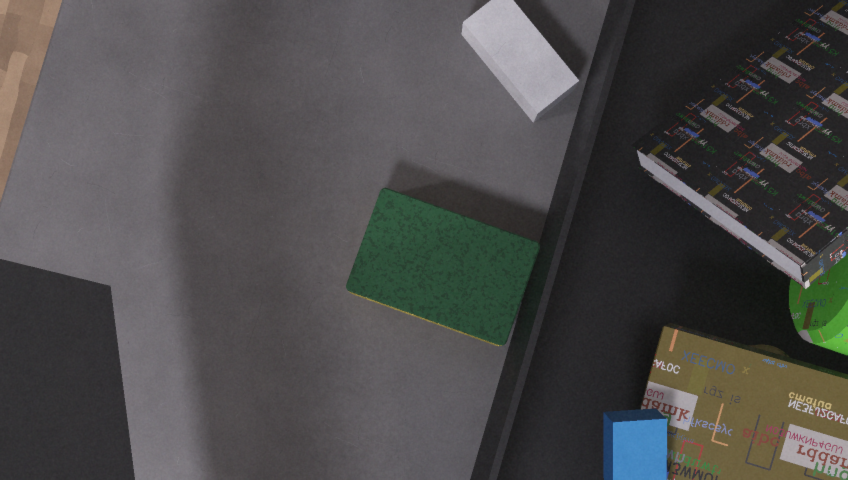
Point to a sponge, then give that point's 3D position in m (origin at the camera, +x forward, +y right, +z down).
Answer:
[443,267], at (0.900, 0.013, 0.018)

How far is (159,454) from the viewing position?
929 millimetres

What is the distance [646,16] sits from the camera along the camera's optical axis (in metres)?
0.954

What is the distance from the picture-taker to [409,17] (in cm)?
95.6

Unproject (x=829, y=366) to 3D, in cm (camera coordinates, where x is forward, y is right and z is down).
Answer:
(93.2, 27.7, 8.6)

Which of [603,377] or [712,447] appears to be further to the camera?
[603,377]

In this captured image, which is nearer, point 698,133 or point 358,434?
point 698,133

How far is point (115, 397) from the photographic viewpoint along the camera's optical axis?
787mm

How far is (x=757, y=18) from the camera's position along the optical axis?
37.54 inches

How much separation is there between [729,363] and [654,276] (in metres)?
0.118

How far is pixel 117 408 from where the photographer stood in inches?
31.01

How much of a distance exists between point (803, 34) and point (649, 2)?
0.117 m

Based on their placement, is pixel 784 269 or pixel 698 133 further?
pixel 698 133

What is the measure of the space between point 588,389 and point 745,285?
5.10 inches

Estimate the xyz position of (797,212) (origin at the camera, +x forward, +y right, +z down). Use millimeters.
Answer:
(797, 218, -16)

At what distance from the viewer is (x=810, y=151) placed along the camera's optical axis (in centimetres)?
82.3

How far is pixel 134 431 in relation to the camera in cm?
93.0

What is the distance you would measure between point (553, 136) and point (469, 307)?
0.140m
